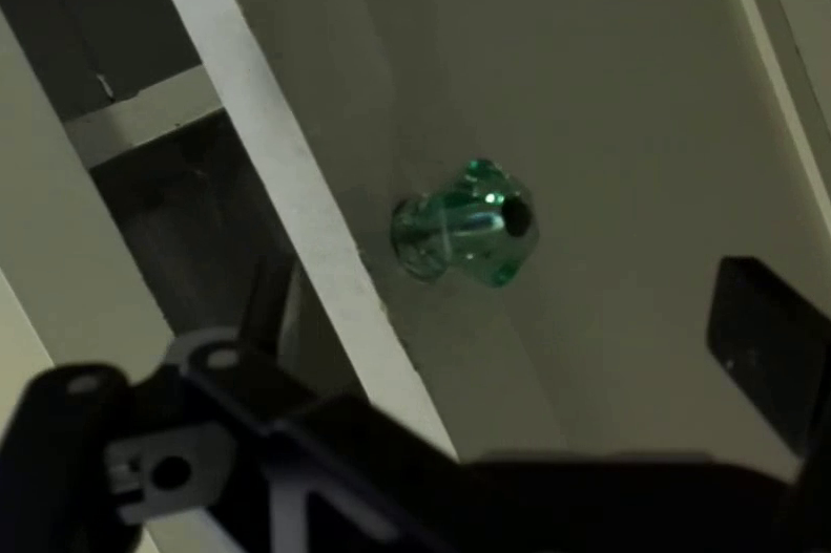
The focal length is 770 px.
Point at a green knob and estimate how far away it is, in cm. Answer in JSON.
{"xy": [469, 225], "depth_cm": 17.1}
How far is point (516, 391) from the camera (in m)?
0.205
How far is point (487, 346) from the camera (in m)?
0.201
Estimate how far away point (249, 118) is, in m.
0.178
